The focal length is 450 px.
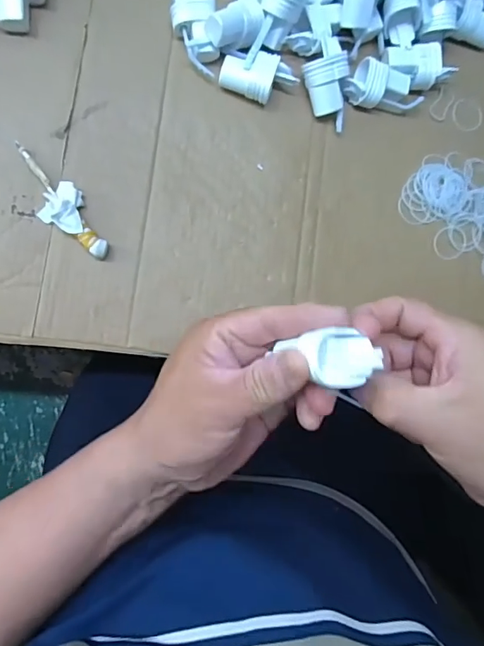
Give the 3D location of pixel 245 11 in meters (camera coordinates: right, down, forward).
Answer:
(0.002, -0.244, 0.333)

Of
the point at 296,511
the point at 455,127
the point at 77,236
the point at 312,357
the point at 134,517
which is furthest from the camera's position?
the point at 455,127

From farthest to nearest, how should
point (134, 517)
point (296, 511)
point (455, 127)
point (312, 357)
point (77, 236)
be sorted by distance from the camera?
1. point (455, 127)
2. point (296, 511)
3. point (77, 236)
4. point (134, 517)
5. point (312, 357)

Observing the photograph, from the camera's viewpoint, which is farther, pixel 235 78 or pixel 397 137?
pixel 397 137

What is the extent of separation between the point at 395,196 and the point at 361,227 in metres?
0.043

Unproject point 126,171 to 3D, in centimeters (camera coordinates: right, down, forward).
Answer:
(-9.4, -12.4, 35.2)

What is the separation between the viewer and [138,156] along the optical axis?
1.159ft

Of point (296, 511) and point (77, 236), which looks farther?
point (296, 511)

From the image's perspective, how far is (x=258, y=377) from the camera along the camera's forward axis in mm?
247

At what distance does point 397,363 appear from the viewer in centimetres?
29.0

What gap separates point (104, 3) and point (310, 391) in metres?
0.349

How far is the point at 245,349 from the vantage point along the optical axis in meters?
0.270

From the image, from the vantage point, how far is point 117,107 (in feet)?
1.146

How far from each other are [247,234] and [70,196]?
5.67 inches

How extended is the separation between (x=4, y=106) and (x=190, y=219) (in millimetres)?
168

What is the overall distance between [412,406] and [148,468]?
0.491 ft

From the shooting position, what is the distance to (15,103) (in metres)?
0.327

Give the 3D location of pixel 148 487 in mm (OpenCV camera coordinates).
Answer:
(-57, 98, 277)

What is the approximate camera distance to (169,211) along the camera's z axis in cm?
35.7

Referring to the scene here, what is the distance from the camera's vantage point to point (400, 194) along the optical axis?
0.398 m

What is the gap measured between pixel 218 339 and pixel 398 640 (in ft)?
0.640

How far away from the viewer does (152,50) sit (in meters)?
0.353

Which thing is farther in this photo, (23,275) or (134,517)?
(23,275)
